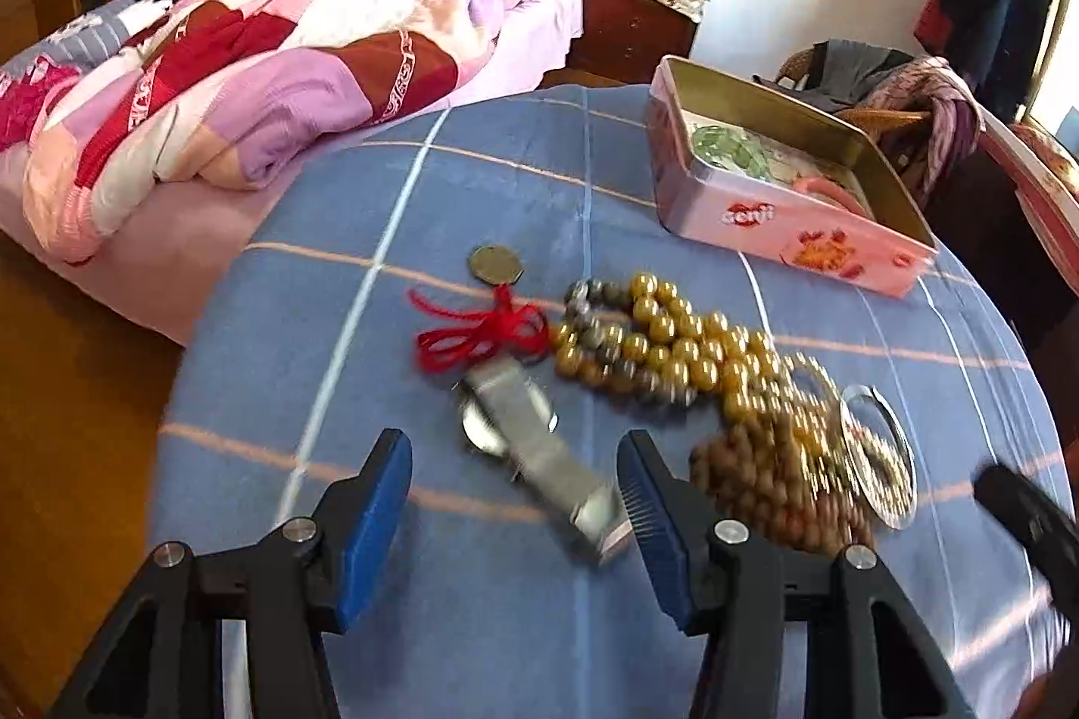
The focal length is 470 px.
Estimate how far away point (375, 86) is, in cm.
47.5
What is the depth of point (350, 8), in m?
0.603
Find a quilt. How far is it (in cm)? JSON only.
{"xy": [244, 87], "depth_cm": 39.7}
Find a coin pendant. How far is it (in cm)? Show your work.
Location: (494, 264)
Edge pixels: (467, 265), (522, 265)
Apparent size = 522 − 467 = 55 px
True size ≈ 2.4 cm
Distance from the camera = focal length × true size ÷ apparent size = 470 × 2.4 ÷ 55 = 20.5 cm
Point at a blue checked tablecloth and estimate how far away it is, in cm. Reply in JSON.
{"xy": [431, 630], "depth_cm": 10.4}
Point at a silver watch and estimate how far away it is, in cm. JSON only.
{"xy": [538, 449], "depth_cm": 13.8}
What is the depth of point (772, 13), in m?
1.675
